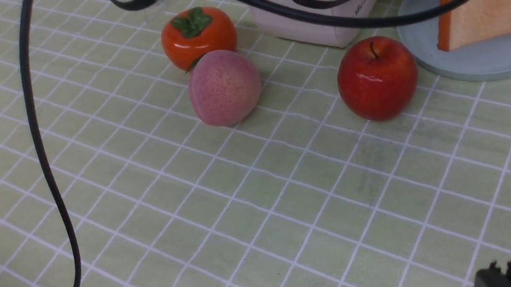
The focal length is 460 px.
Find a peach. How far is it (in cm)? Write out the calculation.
Pixel: (224, 87)
Edge pixels: (224, 50), (224, 125)
Apparent size = 125 - 50 = 75 px
Actual size ≈ 8.0 cm
Distance from the camera = focal length * actual size / apparent size = 460 * 8.0 / 75 = 49.1 cm
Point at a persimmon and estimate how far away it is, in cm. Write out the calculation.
Pixel: (197, 33)
Edge pixels: (164, 50), (232, 21)
Apparent size = sqrt((232 - 164)^2 + (50 - 21)^2) = 74 px
Actual size ≈ 8.9 cm
Distance from the camera = focal length * actual size / apparent size = 460 * 8.9 / 74 = 55.3 cm
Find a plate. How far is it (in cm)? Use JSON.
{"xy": [496, 59], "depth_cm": 50.3}
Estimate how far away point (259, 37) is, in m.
0.609
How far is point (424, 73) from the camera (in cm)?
52.0
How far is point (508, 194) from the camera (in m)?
0.419
